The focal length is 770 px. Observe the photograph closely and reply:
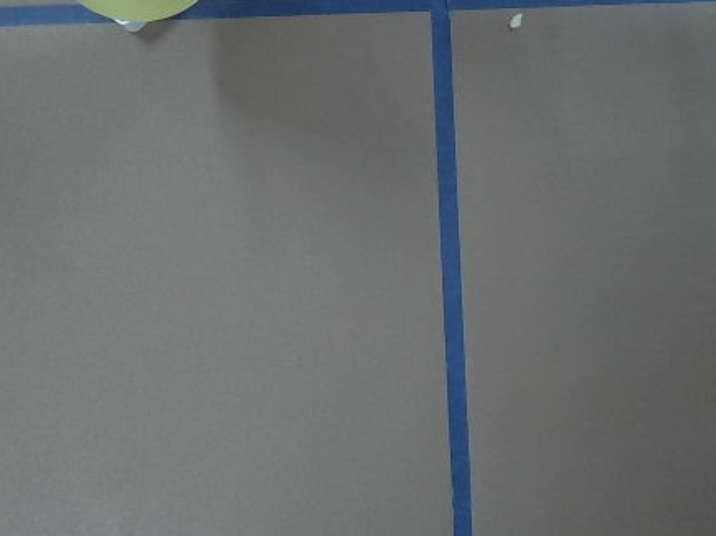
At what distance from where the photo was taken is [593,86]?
15.25 inches

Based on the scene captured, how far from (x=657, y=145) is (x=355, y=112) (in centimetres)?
15.8

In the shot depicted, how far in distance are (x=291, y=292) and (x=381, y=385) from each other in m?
0.067

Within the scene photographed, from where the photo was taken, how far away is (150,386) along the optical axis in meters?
0.405

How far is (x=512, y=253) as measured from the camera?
0.392 metres

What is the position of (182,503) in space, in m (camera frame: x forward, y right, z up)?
(0.406, -0.089, -0.121)

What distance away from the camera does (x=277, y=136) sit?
397 mm

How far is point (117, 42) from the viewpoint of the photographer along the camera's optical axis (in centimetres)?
40.1

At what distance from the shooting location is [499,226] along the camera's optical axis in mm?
392

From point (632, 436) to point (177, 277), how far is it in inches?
9.81

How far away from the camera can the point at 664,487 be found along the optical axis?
391mm

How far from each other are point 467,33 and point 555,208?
10.1cm

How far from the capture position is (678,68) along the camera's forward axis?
38.4cm

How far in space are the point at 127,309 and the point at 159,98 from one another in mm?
109

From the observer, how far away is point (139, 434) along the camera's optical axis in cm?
40.6

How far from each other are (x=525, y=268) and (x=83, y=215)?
22.8 centimetres

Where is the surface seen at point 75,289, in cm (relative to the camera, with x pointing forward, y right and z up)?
(40.6, -14.3, -1.1)

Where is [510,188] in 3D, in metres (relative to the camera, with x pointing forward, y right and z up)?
(0.391, 0.079, 0.041)
